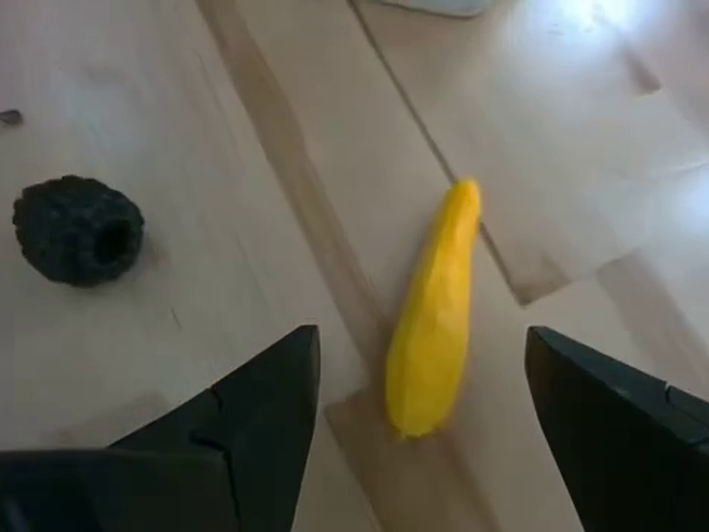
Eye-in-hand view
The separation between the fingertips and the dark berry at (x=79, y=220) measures 8 centimetres.
